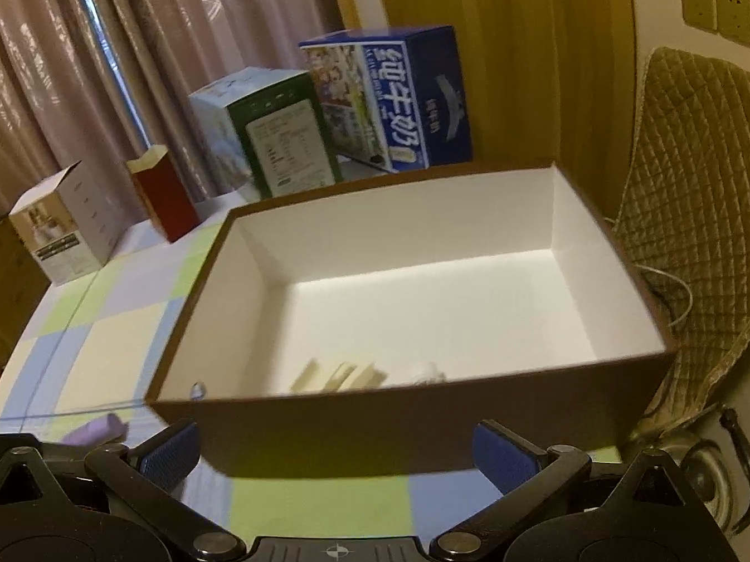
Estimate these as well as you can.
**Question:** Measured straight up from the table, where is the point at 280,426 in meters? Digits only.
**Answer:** 0.090

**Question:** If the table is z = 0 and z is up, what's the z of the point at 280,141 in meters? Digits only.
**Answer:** 0.127

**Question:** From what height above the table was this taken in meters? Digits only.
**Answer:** 0.307

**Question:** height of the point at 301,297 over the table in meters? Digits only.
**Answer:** 0.000

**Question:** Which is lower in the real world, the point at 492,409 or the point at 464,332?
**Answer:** point at 464,332

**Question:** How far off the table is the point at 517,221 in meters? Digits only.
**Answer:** 0.051

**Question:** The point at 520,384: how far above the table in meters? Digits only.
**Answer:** 0.114

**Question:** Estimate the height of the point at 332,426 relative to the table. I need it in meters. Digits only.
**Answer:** 0.087

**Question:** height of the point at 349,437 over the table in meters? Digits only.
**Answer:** 0.073

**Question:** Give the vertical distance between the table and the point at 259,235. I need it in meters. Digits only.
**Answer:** 0.081

